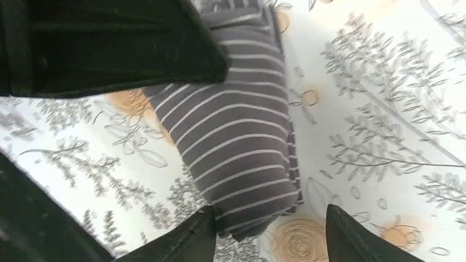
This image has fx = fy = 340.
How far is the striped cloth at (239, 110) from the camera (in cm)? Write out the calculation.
True span ≈ 5.8 cm
Edges: (177, 143), (286, 86)
Span in the image = √((286 − 177)² + (143 − 86)²) = 123 px
Distance = focal length × true span ÷ span in the image = 340 × 5.8 ÷ 123 = 16.0 cm
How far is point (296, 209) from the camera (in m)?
0.197
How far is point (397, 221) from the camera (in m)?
0.182
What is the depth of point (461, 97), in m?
0.160
